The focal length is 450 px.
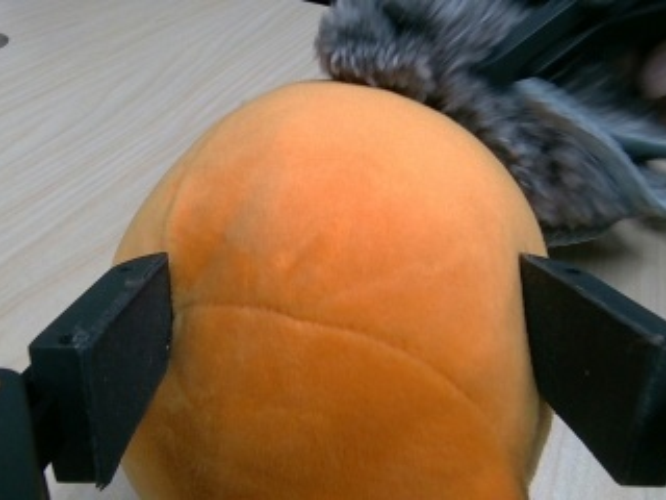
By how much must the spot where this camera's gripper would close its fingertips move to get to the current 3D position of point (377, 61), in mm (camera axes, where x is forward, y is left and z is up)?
(9, -11, 58)

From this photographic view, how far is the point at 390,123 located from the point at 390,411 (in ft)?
0.179

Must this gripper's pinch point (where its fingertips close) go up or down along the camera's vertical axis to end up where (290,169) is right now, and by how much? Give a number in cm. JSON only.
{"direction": "up", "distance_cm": 2.2}

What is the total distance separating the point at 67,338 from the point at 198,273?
2.8cm

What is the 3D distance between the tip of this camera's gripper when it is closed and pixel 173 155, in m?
0.186

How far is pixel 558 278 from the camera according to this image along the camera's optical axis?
83 millimetres

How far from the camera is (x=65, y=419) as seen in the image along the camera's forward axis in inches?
2.30

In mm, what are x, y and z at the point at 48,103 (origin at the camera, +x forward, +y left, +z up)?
(289, 191, 99)

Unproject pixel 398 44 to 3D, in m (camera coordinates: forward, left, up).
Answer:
(0.124, -0.018, 0.056)

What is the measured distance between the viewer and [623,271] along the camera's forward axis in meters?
0.227

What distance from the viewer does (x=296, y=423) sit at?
0.245ft

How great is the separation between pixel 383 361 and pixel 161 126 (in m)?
0.255

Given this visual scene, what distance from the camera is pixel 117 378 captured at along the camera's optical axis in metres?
0.064

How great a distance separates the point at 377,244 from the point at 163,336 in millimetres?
42

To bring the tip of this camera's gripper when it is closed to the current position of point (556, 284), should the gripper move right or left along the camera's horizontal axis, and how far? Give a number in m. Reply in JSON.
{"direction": "right", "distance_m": 0.038}

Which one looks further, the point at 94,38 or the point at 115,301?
the point at 94,38

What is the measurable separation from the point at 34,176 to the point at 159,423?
0.709 feet

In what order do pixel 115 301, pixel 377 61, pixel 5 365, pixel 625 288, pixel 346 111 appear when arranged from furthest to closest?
pixel 625 288, pixel 5 365, pixel 377 61, pixel 346 111, pixel 115 301

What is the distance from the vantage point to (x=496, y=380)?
0.080 metres

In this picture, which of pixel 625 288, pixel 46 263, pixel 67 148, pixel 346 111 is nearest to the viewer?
pixel 346 111

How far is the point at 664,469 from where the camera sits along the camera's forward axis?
7.0 cm

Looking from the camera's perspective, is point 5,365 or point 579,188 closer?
point 579,188

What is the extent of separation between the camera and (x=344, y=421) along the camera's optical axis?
7.4 cm

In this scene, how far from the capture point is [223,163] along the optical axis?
8.8 centimetres

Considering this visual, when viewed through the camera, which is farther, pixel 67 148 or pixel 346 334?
pixel 67 148

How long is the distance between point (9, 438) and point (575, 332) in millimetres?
83

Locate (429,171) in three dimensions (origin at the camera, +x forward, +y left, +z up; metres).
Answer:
(0.088, -0.018, 0.015)
